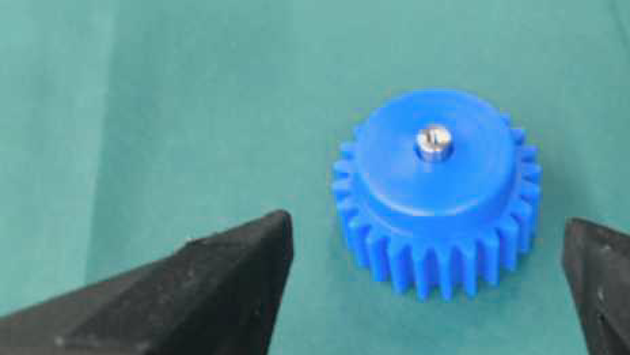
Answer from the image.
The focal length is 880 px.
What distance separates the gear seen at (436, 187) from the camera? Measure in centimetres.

Depth: 31.2 cm.

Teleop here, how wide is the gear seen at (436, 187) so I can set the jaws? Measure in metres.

0.077 m, roughly.

